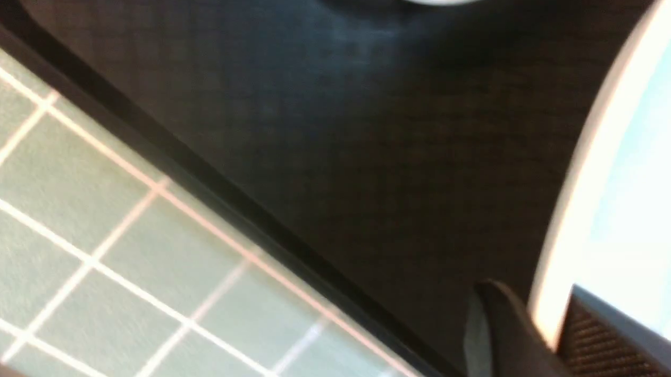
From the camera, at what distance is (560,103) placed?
8.50 inches

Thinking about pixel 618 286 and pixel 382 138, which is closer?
pixel 382 138

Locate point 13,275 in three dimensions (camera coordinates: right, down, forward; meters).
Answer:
(-0.125, 0.034, 0.190)

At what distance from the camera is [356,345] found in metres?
0.232

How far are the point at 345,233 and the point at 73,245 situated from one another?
109 millimetres

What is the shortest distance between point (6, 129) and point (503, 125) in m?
0.196

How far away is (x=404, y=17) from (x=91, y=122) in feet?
0.413

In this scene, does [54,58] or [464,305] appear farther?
[464,305]

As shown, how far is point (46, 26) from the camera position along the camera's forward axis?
0.553ft

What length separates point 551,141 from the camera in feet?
0.722

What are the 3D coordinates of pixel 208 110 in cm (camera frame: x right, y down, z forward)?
(-4.9, -3.0, 18.7)

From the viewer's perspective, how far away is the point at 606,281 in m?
0.247

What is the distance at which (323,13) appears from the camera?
0.185 meters

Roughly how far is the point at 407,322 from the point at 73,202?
0.502ft

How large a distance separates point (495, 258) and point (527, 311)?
0.140 meters

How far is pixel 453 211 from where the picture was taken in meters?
0.219

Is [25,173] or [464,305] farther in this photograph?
[464,305]

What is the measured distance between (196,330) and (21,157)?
97 mm

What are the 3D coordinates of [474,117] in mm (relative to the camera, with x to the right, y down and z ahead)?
(60, -31, 209)

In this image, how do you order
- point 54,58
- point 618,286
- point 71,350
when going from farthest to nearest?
point 618,286 → point 71,350 → point 54,58

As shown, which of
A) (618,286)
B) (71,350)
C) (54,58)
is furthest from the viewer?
(618,286)

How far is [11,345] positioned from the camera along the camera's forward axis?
0.643ft

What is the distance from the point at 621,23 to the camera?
21.1cm
